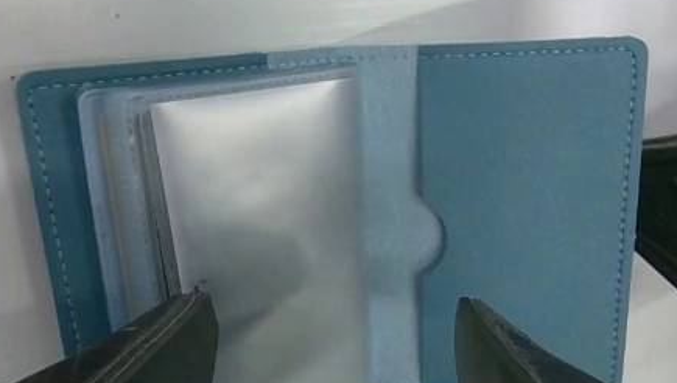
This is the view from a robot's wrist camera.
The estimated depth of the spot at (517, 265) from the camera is 7 inches.
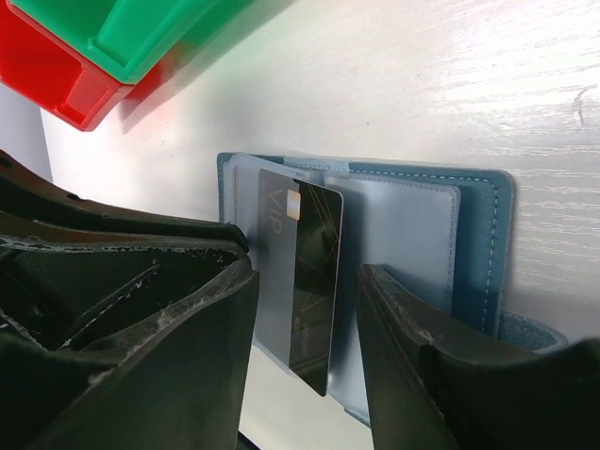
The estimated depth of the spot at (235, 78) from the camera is 8 inches.
